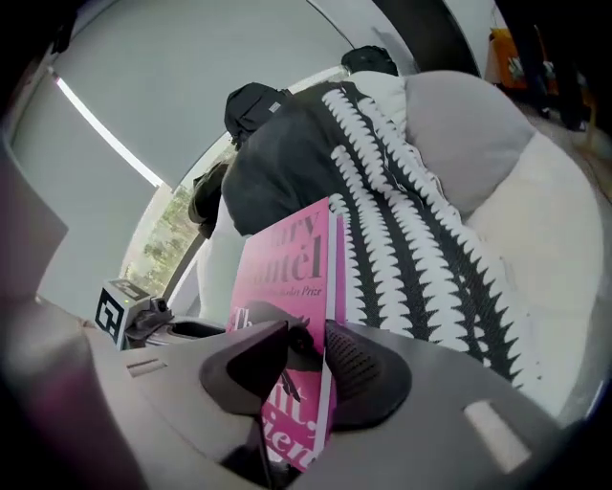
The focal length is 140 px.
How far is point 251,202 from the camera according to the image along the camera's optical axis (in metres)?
0.339

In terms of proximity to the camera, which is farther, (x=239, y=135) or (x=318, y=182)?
(x=239, y=135)

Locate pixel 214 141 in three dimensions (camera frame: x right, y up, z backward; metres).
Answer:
(-0.451, 0.547, -0.559)

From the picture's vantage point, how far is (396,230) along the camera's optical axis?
0.207m

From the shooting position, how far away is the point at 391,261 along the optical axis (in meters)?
0.185

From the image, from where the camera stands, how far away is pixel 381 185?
9.20 inches

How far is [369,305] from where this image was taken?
0.585 feet

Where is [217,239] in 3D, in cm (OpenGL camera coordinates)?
(-26.6, 2.9, -40.5)

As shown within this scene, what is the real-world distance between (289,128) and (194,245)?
0.832 metres

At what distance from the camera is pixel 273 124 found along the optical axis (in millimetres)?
327

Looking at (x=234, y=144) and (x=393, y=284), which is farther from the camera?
(x=234, y=144)

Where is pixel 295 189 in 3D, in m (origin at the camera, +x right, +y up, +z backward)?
(-0.022, 0.146, -0.339)

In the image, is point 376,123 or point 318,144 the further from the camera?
point 318,144

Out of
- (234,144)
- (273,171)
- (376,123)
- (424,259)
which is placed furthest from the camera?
(234,144)

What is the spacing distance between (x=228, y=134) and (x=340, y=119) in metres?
0.675

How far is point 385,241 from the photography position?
207mm

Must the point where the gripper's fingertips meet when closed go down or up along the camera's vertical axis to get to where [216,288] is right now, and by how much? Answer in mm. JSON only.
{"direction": "down", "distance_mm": 52}

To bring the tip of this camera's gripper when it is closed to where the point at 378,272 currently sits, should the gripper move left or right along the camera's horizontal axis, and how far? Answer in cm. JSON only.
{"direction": "right", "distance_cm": 11.4}

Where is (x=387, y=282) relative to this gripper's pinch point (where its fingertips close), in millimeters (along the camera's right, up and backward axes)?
(121, 7, -71)

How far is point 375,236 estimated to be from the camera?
22.5 cm

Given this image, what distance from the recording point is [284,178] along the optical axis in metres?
0.331

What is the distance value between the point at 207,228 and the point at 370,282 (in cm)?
68.8

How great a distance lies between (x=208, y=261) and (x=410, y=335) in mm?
471

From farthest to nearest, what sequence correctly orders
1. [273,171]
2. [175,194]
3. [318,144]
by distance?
[175,194], [273,171], [318,144]

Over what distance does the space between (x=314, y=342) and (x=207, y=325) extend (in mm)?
186

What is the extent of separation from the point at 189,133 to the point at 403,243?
95.2 cm

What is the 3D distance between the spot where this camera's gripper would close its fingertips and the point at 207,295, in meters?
0.356
